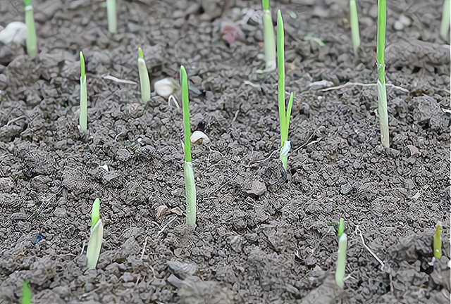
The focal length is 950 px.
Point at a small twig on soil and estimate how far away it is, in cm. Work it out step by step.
Pixel: (363, 85)
Opposite edges: (323, 89), (408, 90)
Span in pixels = √((408 - 323)² + (90 - 89)²) = 85 px
True span ≈ 7.0 cm
Distance = focal length × true span / span in pixels = 950 × 7.0 / 85 = 78.2 cm
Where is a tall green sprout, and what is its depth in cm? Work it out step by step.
Pixel: (188, 157)
Opposite edges: (182, 65), (192, 229)
Span in pixels = √((192 - 182)² + (229 - 65)²) = 164 px
True span ≈ 10.9 cm
Distance = focal length × true span / span in pixels = 950 × 10.9 / 164 = 63.1 cm
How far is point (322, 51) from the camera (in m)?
0.837
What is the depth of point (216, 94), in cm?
79.2
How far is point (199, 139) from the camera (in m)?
0.733
